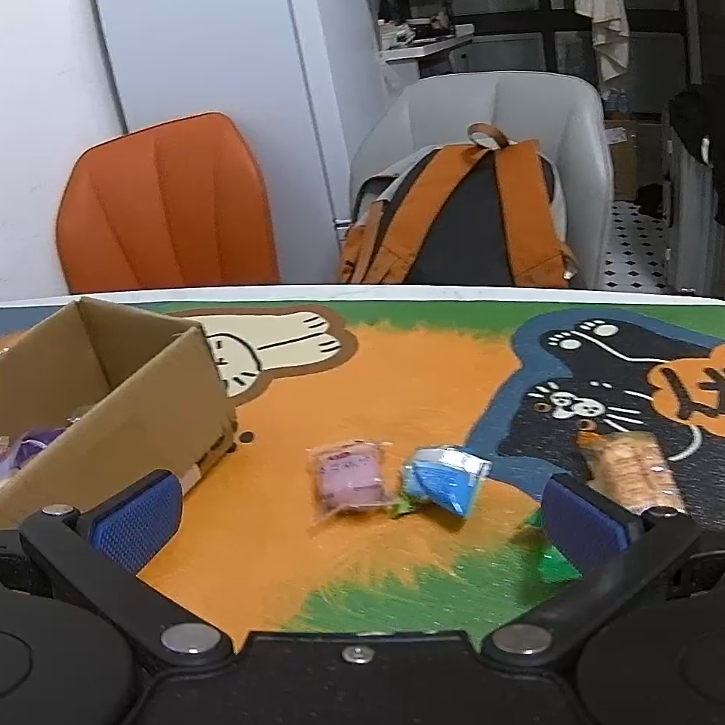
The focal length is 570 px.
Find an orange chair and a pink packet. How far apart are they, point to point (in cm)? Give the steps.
Orange chair: at (168, 206), depth ≈ 115.7 cm
Pink packet: at (348, 474), depth ≈ 32.7 cm
Gap across the image ≈ 54.7 cm
Depth gap = 115.7 - 32.7 = 83.0 cm
Total distance = √(gap across the image² + depth gap²) = √(54.7² + 83.0²) = 99.4 cm
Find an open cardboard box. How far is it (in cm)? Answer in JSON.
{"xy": [161, 402], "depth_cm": 32.4}
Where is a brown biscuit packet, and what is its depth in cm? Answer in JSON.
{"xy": [633, 470], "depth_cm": 28.3}
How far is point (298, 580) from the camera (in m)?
0.293
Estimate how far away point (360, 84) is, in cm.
125.9
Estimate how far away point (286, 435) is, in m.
0.405
